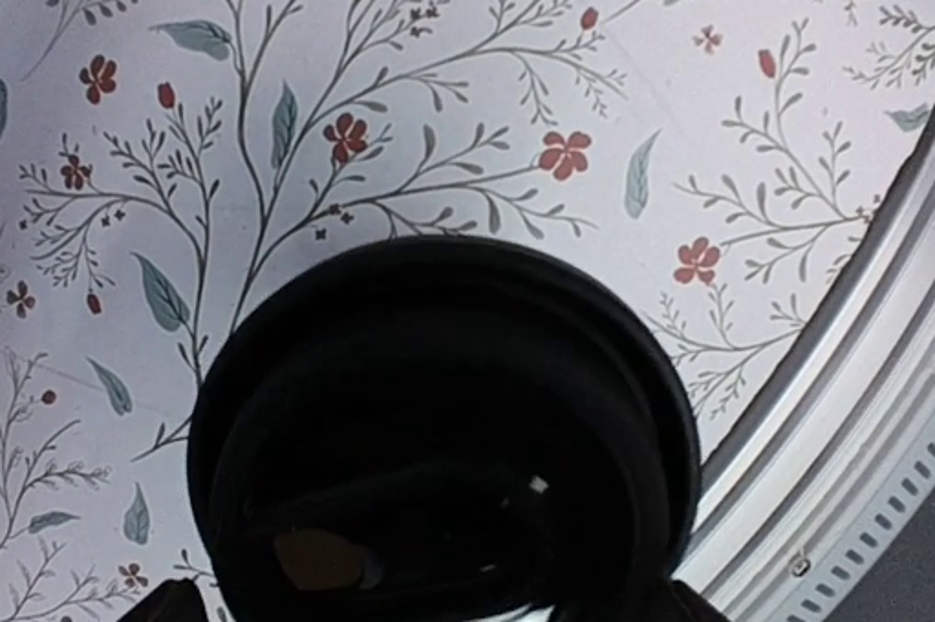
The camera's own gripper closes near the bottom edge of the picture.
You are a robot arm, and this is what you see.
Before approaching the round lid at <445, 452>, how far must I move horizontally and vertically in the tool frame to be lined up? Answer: 3 millimeters to the right / 27 millimeters up
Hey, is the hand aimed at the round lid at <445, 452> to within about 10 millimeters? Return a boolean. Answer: false
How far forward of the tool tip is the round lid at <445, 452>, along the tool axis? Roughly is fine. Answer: 1 centimeter
